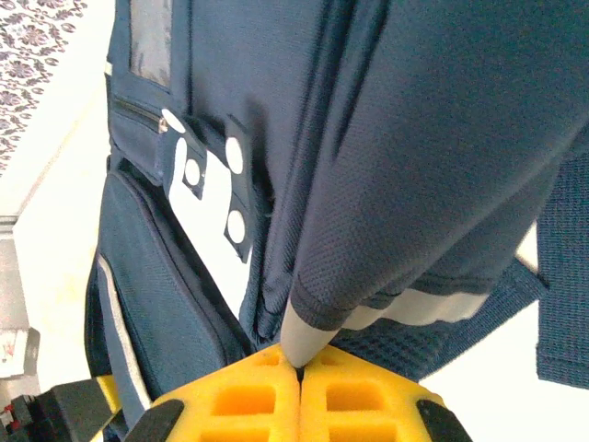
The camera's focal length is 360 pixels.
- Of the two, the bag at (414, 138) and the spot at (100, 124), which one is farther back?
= spot at (100, 124)
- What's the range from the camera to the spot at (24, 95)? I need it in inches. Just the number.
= 18.8
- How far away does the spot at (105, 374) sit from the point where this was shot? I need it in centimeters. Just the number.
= 32.9
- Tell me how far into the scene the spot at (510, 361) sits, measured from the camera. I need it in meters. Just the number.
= 0.183
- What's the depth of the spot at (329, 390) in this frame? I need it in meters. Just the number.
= 0.069
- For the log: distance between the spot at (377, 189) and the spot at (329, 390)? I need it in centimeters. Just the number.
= 3.9
